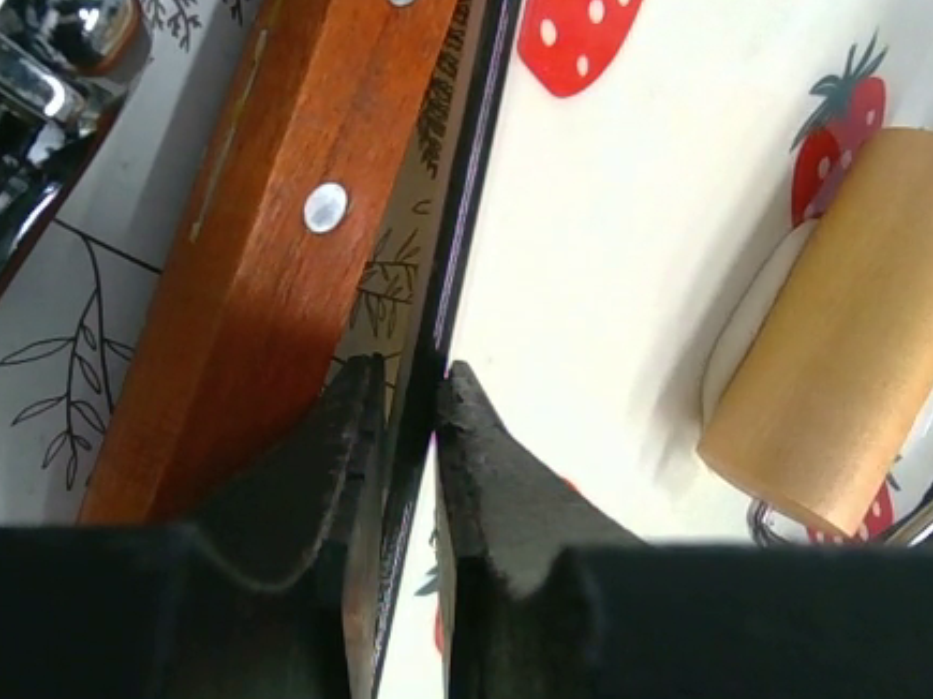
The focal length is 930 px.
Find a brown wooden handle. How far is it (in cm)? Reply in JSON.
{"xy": [335, 67], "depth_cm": 11.1}
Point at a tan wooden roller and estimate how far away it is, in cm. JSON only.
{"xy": [820, 402], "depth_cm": 23.5}
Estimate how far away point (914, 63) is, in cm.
25.9
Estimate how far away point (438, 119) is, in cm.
13.3
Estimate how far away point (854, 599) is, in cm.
3.3
